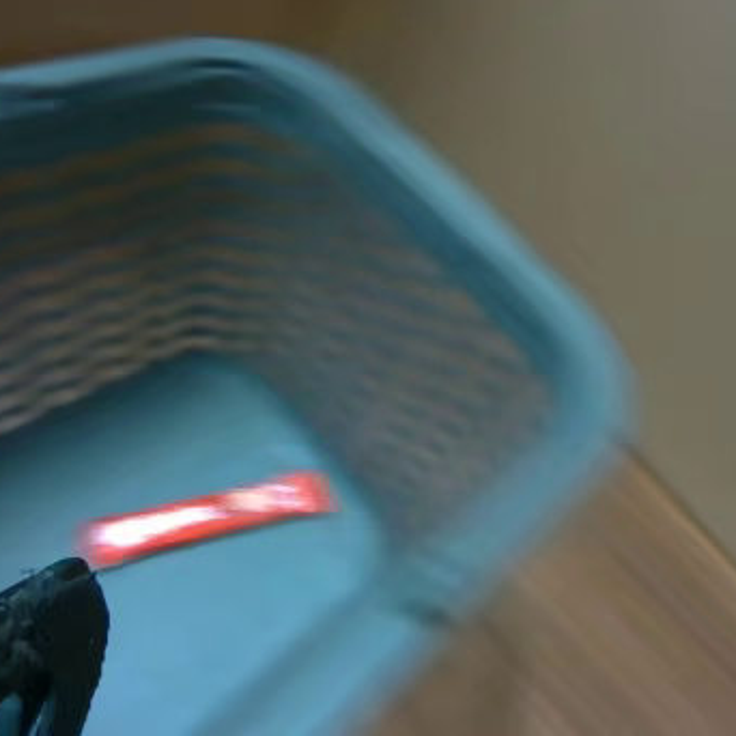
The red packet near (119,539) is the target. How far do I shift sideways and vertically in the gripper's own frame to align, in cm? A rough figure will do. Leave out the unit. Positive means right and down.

[-22, 23]

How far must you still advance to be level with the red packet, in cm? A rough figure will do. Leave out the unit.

27

